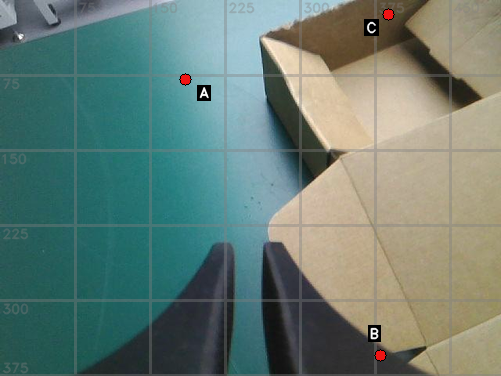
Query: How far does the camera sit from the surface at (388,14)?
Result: The depth is 496 mm.
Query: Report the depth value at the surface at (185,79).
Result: Roughly 567 mm from the viewpoint.
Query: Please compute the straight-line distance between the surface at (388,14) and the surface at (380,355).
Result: Best guess: 512 mm.
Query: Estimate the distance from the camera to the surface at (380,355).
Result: That's 65 mm.
